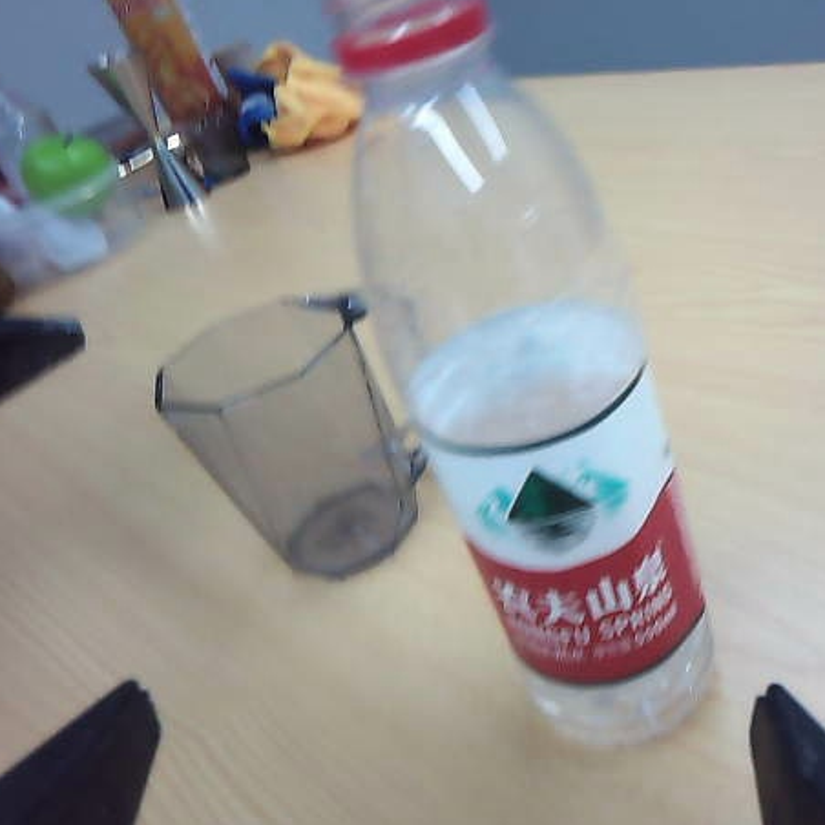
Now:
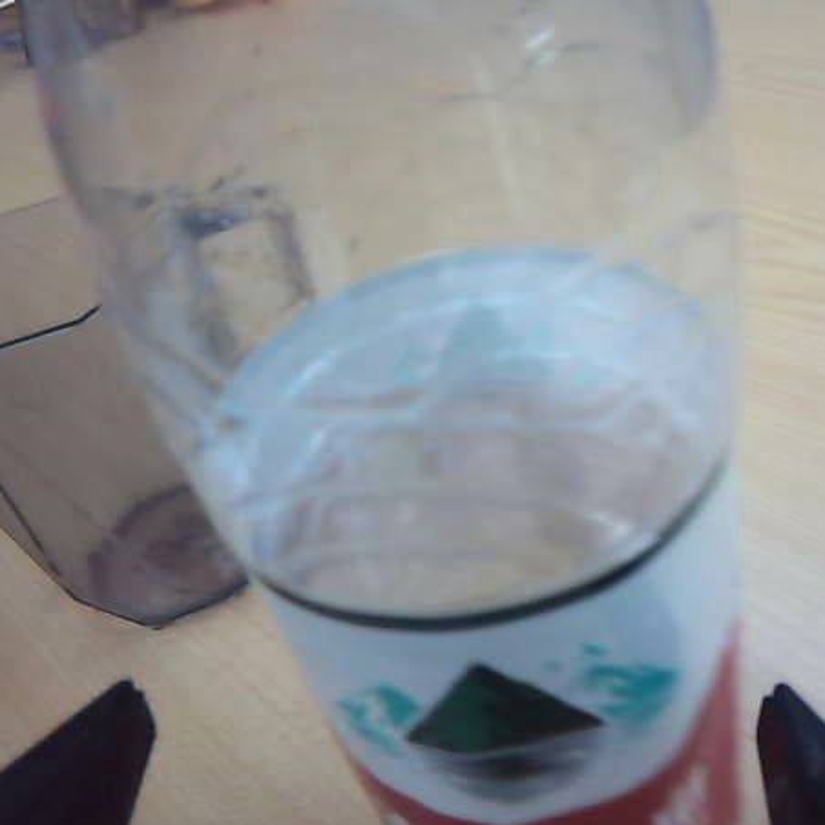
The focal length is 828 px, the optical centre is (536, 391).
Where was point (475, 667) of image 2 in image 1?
[533, 472]
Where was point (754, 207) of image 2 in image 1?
[742, 258]
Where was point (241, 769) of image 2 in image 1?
[407, 653]
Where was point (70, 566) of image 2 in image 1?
[286, 537]
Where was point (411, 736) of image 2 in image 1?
[510, 516]
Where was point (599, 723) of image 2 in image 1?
[592, 506]
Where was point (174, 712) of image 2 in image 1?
[358, 628]
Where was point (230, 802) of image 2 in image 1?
[402, 671]
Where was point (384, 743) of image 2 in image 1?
[497, 528]
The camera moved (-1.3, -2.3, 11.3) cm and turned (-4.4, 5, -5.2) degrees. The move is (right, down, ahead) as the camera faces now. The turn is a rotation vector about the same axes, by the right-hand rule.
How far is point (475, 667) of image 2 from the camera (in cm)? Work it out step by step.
Match in image 1: (533, 472)
Lens distortion: small
With the camera's turn undone = (533, 472) rotated by (4.4, -5, 5.2) degrees = (456, 405)
Disparity in y = 405 − 667 = -262 px
Pixels from centre = 405 − 391 = 14 px
Depth = (focal length × move down − pixels from centre × move ahead) ÷ disparity = (828 × (-2.3) − 14 × 11.3) ÷ (-262) = (-1904.4 − 158.2) ÷ (-262) = -2062.6 ÷ (-262) = 7.9 cm
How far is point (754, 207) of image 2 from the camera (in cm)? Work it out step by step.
Match in image 1: (742, 258)
Lens distortion: small
With the camera's turn undone = (742, 258) rotated by (4.4, -5, 5.2) degrees = (683, 211)
Disparity in x = 683 − 754 = -71 px
Pixels from centre = 683 − 536 = 147 px
Depth = (focal length × move right − pixels from centre × move ahead) ÷ disparity = (828 × (-1.3) − 147 × 11.3) ÷ (-71) = (-1076.4 − 1661.1) ÷ (-71) = -2737.5 ÷ (-71) = 38.6 cm
